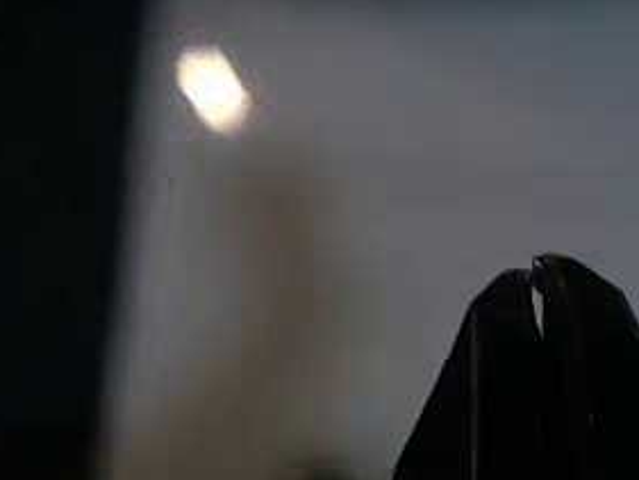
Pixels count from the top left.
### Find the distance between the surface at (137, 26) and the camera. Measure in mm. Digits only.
890

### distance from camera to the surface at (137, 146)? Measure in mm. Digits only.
885

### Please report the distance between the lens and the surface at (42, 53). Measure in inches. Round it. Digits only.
35

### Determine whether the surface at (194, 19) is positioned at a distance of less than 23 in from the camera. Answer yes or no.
no

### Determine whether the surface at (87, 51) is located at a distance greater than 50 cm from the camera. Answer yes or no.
yes

